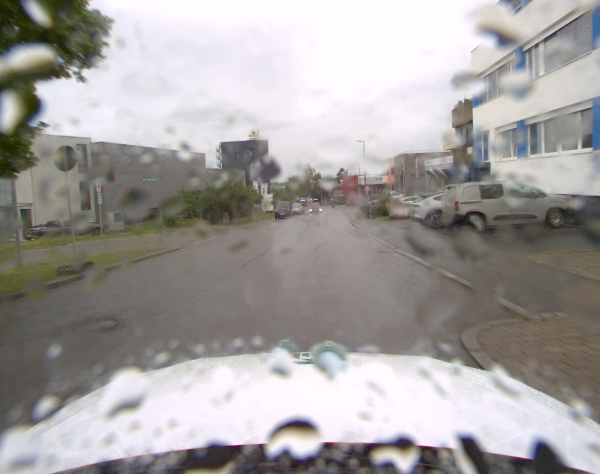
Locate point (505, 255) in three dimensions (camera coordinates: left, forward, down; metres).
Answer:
(-4.67, 8.94, 0.39)

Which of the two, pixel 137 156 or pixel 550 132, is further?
pixel 137 156

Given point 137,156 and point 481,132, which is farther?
point 137,156

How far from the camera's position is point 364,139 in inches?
1588

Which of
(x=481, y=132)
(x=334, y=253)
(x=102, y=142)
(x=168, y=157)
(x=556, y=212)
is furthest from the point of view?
(x=168, y=157)

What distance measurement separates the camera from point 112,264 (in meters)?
10.3

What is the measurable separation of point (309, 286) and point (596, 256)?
6176 millimetres

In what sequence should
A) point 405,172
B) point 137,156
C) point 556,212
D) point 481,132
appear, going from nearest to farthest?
point 556,212, point 481,132, point 137,156, point 405,172

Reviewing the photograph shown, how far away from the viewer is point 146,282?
26.7 feet

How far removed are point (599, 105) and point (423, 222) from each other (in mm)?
7190

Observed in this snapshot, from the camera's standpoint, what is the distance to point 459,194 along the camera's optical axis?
1312 cm

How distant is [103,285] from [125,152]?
118ft

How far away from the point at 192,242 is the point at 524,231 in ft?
40.8

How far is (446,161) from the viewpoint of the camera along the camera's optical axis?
45.2 meters

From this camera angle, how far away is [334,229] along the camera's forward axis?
21.6 meters

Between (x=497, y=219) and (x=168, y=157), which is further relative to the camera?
(x=168, y=157)

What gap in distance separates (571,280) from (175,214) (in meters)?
24.6

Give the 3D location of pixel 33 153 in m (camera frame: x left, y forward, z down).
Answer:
(5.21, 7.66, -1.62)

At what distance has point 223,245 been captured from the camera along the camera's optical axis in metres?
15.1

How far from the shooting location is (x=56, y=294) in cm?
720

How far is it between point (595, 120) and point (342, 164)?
29.6m

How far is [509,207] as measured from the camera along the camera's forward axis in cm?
1338

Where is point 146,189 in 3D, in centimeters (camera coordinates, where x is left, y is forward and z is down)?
(1674, 4302, -523)
